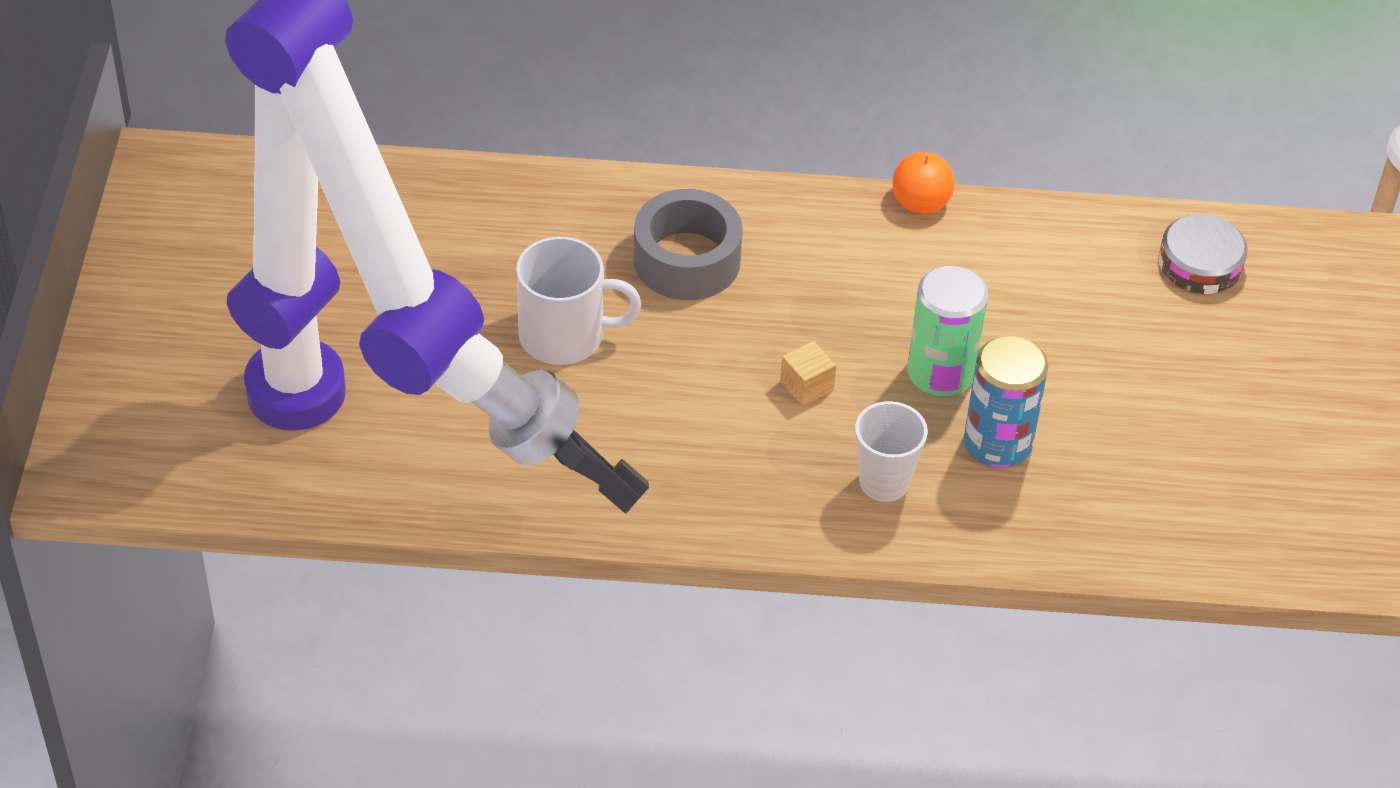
The estimated distance from the surface at (654, 227) to the can seen at (1005, 401) is 0.43 m.
The estimated distance from the cube seen at (808, 373) to the cup seen at (888, 449) is 0.11 m.
The estimated distance from the surface at (1207, 468) to the surface at (917, 181) is 0.42 m.
The estimated distance from the surface at (448, 267) to the surface at (519, 259) is 0.14 m.
The estimated distance from the surface at (898, 473) to the surface at (1187, 185) is 1.73 m.
Between the surface at (1187, 185) and the cup seen at (888, 449), the one lying at greater depth is the surface at (1187, 185).
